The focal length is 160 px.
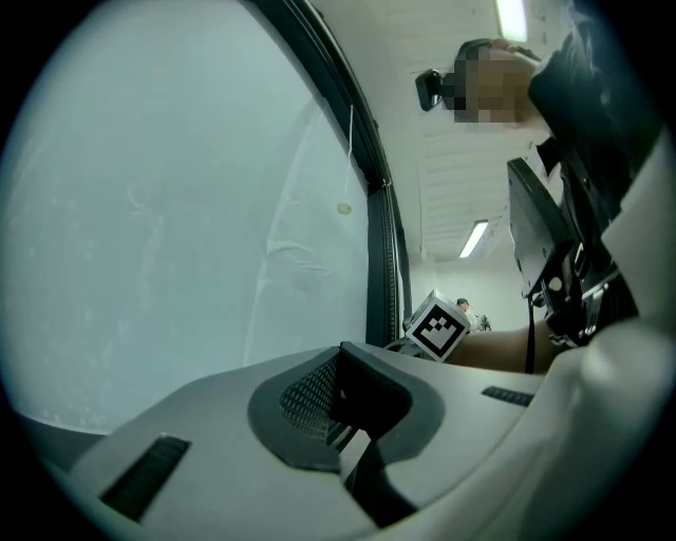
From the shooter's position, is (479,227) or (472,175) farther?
(479,227)

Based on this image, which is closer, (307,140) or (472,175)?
(307,140)

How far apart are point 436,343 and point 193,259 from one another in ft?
0.894

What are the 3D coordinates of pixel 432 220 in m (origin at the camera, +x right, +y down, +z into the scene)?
(1.691, -0.915, 2.613)

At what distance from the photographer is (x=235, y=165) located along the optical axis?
0.130 meters

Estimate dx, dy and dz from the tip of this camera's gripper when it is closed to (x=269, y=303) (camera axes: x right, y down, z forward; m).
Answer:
(-0.085, -0.016, 0.054)

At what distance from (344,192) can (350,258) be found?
183mm

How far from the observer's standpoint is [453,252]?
10.964ft

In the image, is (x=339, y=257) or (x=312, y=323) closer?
(x=312, y=323)

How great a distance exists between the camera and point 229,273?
0.412 feet

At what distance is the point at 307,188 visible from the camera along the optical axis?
25.3 centimetres

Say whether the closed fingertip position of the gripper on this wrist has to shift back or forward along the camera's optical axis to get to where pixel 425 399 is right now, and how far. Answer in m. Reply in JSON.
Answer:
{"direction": "back", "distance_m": 0.063}

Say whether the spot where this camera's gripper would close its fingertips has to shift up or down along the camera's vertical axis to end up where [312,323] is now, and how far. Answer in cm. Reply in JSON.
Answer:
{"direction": "down", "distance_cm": 2.7}

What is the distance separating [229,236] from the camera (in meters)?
0.128

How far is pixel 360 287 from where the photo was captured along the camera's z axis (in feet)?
1.464

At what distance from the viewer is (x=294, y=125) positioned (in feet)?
0.722

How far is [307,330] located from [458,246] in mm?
4117

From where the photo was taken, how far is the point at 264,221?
16.8 centimetres

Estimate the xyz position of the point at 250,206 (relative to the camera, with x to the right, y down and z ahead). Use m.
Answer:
(-0.096, -0.068, 0.151)

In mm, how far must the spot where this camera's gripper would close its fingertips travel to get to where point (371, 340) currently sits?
380

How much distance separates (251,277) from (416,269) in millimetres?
3827

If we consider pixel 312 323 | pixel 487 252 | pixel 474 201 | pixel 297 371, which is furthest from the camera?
pixel 487 252

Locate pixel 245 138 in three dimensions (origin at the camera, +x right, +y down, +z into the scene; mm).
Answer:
(-111, -154, 138)

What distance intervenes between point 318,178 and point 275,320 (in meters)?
0.268

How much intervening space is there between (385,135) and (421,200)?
1201 mm

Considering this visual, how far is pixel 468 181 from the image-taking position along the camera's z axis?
1778 mm

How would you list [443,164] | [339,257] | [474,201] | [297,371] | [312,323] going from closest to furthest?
[297,371]
[312,323]
[339,257]
[443,164]
[474,201]
